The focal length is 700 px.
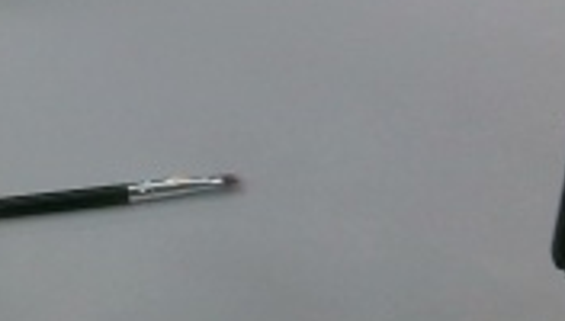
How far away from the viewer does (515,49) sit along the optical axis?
0.30 metres

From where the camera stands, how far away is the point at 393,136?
254 mm

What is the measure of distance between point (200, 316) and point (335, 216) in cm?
5.5

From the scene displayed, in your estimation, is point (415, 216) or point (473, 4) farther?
point (473, 4)

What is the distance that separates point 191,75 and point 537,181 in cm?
12.7

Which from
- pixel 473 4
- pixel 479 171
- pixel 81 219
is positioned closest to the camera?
pixel 81 219

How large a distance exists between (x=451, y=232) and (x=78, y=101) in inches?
5.49

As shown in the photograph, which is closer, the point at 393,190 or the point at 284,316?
the point at 284,316

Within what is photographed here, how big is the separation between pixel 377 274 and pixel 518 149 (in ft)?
0.26

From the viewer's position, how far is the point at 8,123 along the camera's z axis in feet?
0.81

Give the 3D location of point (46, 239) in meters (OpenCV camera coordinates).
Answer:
(-0.071, 0.024, 0.206)

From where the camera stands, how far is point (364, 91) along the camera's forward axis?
0.900 feet

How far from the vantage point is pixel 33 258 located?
0.20 m

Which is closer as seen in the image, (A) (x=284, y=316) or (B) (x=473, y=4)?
(A) (x=284, y=316)

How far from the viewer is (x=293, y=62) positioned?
28.8 cm

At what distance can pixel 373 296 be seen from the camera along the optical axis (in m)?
0.20

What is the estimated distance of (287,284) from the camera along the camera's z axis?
200 millimetres

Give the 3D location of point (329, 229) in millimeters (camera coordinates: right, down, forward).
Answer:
(13, 20, 218)

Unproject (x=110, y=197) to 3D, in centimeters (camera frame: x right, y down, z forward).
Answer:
(-5.5, 1.2, 21.9)

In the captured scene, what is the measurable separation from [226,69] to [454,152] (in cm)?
9.2

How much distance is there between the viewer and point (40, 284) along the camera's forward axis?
0.632 ft

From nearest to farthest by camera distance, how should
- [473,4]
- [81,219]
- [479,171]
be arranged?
[81,219]
[479,171]
[473,4]

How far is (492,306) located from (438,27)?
14.9cm
